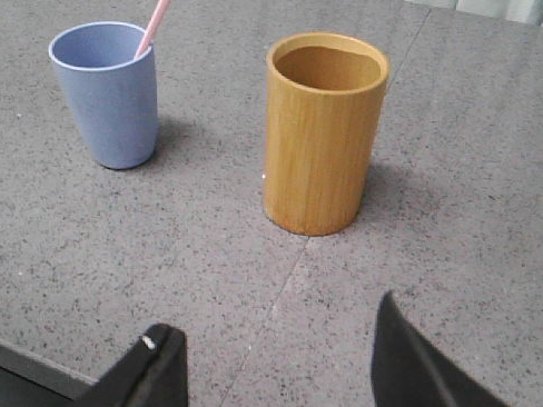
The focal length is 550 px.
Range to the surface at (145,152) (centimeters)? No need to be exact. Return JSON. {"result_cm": 48}
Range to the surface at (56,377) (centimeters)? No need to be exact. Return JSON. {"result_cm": 35}
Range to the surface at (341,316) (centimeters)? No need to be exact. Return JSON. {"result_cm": 37}
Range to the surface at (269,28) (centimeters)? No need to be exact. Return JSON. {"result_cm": 69}
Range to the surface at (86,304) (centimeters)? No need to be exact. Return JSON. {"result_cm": 38}
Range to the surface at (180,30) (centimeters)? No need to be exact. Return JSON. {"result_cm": 68}
